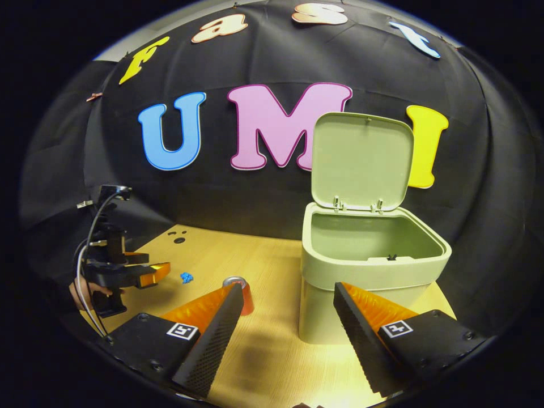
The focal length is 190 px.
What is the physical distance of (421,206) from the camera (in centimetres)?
46.5

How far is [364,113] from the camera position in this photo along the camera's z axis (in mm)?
384

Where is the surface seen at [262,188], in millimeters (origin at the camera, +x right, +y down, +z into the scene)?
(-31, -58, 590)

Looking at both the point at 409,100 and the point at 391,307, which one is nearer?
the point at 391,307

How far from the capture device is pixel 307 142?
1.536ft

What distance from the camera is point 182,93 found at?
452 millimetres

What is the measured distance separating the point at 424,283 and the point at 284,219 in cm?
53.4

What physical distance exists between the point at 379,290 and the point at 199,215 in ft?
2.464

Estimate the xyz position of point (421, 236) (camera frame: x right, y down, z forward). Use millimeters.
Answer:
(225, 54, 202)

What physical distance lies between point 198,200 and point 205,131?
31.6 centimetres

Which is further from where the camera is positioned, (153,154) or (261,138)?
(153,154)

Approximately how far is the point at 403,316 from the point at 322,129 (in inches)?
11.92

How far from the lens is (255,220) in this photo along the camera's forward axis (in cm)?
69.1

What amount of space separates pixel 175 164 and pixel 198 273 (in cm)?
43.9

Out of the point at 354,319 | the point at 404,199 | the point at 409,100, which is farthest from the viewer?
the point at 404,199

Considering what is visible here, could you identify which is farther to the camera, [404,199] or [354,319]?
[404,199]

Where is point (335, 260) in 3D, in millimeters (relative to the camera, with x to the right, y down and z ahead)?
(61, 62, 161)

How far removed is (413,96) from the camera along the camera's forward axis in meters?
0.301

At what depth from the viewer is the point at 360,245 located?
0.363 metres

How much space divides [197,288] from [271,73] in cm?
73.3

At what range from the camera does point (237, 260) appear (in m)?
0.596

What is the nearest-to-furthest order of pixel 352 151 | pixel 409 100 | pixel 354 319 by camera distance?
pixel 354 319, pixel 352 151, pixel 409 100

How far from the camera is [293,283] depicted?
0.476 m
